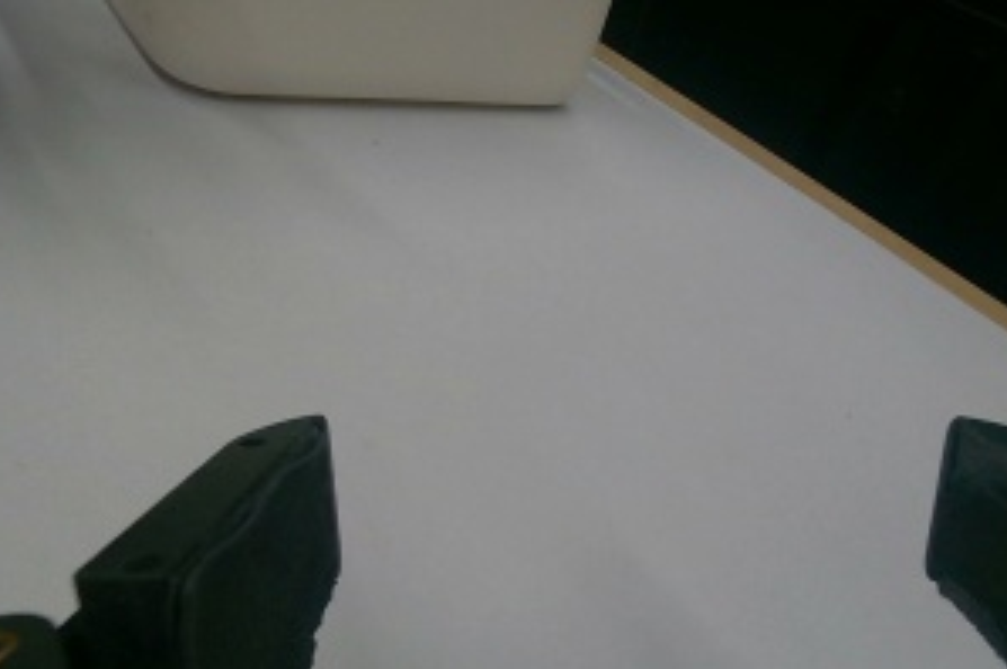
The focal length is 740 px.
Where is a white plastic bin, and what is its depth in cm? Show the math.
Position in the image: (488, 52)
Edges: (143, 52), (589, 52)
Apparent size = 589 − 143 = 446 px
Real size ≈ 22.7 cm
Distance from the camera = focal length × real size / apparent size = 740 × 22.7 / 446 = 37.7 cm
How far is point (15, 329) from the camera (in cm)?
19.8
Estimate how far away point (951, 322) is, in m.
0.390
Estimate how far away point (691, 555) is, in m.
0.210
